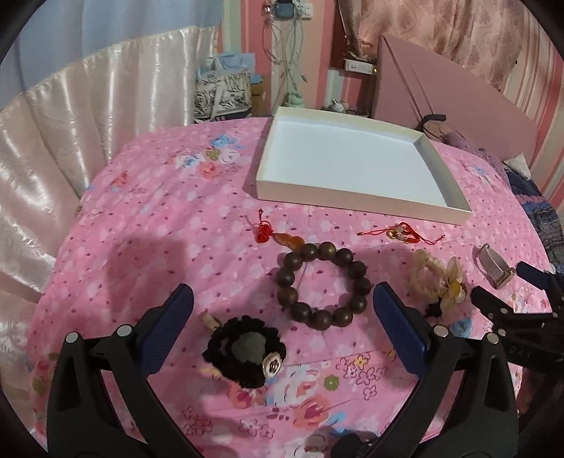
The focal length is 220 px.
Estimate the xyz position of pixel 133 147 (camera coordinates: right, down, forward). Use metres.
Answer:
(-0.310, -0.161, 0.360)

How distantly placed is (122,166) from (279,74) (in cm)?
93.2

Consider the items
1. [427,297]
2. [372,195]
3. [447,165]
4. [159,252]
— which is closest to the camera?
[427,297]

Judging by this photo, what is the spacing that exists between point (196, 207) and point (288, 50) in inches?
39.61

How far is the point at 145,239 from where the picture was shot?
0.729 feet

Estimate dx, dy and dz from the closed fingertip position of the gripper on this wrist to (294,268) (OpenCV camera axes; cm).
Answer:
(1.3, 0.9, 8.1)

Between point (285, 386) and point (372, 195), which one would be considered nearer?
point (285, 386)

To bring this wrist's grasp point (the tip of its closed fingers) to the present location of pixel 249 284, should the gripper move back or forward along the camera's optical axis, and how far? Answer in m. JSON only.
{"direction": "forward", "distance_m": 0.076}

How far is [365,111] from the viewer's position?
3.313 feet

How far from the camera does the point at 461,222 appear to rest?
0.26 m

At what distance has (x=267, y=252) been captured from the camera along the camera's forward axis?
0.23 m

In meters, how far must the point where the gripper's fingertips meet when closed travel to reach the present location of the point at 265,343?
0.07

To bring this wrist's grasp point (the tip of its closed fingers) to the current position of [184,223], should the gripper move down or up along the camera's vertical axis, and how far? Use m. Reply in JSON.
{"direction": "up", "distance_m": 0.036}

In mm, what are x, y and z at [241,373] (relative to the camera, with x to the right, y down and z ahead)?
(-29, 112, 134)

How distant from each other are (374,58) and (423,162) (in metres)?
0.87

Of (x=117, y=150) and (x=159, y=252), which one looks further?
(x=117, y=150)

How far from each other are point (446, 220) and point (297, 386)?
11.67 inches

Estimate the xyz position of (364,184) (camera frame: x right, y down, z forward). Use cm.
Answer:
(12.3, -5.9, 30.4)

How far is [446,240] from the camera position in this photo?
245 millimetres

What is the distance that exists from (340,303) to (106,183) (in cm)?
40.3

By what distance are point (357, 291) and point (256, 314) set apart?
0.10 m

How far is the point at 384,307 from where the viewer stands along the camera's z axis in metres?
0.09

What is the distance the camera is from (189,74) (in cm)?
44.3

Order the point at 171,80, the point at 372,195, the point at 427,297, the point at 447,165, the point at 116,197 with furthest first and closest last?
the point at 171,80
the point at 447,165
the point at 116,197
the point at 372,195
the point at 427,297

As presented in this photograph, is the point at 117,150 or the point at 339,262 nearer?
the point at 339,262

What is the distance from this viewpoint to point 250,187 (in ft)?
0.95

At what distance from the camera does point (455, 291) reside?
0.17 metres
